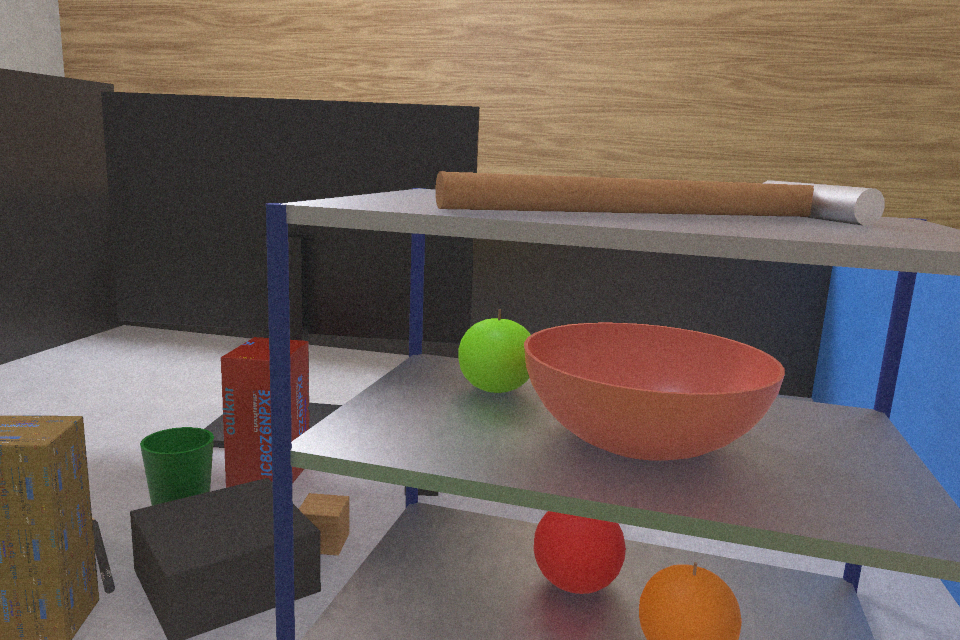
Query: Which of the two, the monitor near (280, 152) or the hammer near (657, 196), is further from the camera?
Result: The monitor.
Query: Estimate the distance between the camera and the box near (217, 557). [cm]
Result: 59.3 cm.
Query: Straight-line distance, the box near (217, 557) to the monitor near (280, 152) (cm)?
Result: 54.0 cm.
